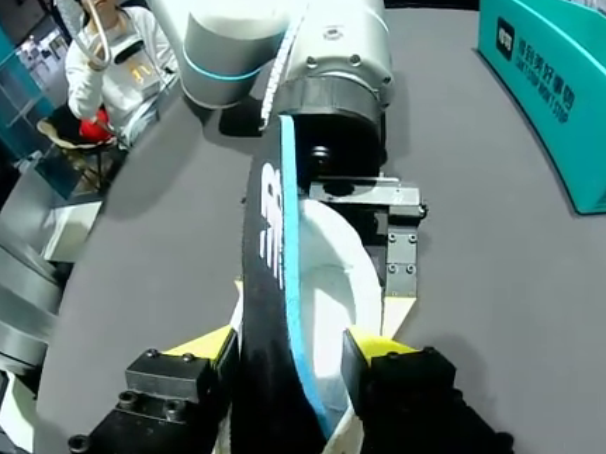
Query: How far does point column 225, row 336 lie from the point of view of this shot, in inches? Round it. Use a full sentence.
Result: Point column 225, row 336 appears at a camera distance of 4 inches.
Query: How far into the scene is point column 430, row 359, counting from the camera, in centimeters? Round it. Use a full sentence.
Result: Measured from the camera, point column 430, row 359 is 8 centimeters away.
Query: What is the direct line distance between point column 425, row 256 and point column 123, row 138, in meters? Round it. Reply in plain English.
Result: Straight-line distance, point column 425, row 256 to point column 123, row 138: 1.32 meters.
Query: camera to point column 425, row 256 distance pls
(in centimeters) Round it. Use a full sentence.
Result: The camera is separated from point column 425, row 256 by 24 centimeters.
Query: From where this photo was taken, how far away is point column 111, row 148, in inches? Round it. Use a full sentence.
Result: The camera is separated from point column 111, row 148 by 63 inches.
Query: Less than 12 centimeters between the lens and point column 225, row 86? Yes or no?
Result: no
